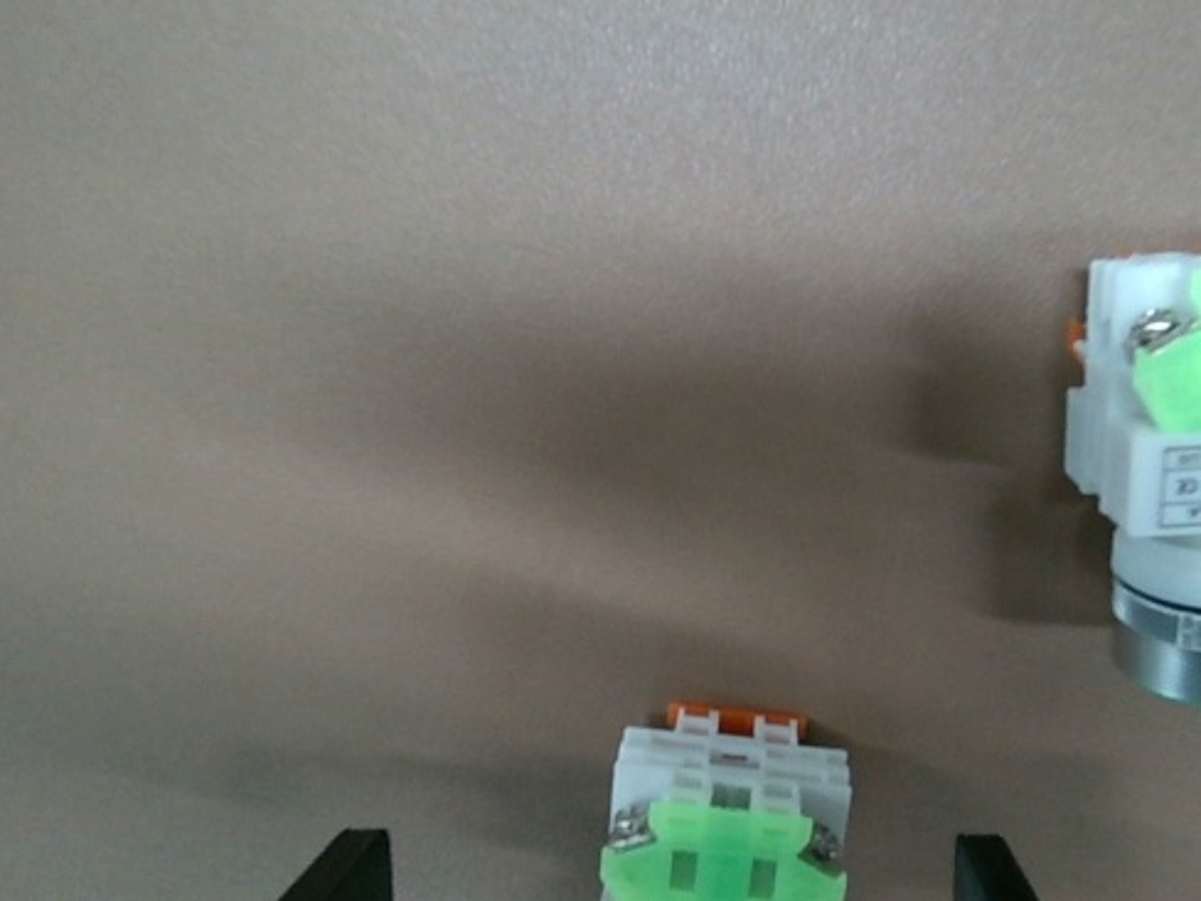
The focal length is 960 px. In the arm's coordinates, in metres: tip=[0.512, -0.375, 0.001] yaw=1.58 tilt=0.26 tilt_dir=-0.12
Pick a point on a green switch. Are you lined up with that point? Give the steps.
Green switch: at (719, 872)
Where the gripper would land: (676, 854)
Gap right in the picture ≈ 0.009 m
Gap up in the picture ≈ 0.012 m
Picture right, in the arm's axes = (cos(yaw), sin(yaw)) = (cos(1.58), sin(1.58)) = (-0.009, 1.000)
Picture up, in the arm's axes = (-sin(yaw), cos(yaw)) = (-1.000, -0.009)
Move = gap right × picture right + gap up × picture up = 0.009 × (-0.009, 1.000) + 0.012 × (-1.000, -0.009) = (-0.012, 0.009) m
Target = tip + move = (0.512, -0.375) + (-0.012, 0.009) = (0.500, -0.366) m
Length of the move = √((-0.012)² + 0.009²) = 0.015 m
Lined up (within 0.02 m)? 0.015 < 0.02, so yes
